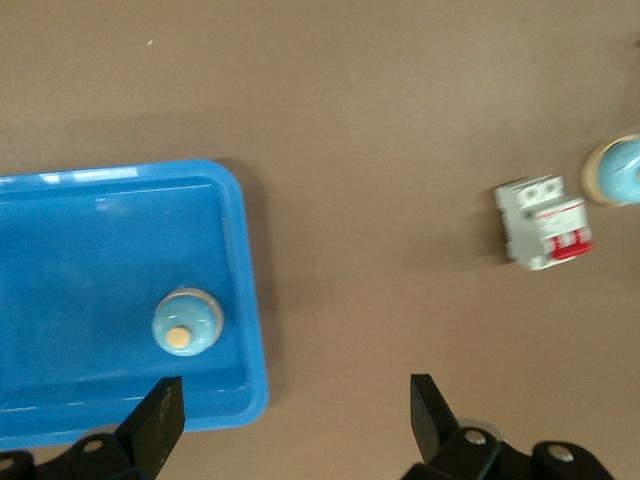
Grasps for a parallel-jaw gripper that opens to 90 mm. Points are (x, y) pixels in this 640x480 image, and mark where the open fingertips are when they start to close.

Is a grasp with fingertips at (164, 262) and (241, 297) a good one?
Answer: No

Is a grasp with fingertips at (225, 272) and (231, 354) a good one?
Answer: No

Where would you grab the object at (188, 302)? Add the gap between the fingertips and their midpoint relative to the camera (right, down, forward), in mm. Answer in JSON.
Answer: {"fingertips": [[152, 293], [228, 342]], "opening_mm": 86, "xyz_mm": [-128, 75, 377]}

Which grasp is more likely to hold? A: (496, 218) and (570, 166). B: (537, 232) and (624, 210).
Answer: A

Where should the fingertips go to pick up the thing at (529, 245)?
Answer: [[505, 258], [583, 190]]

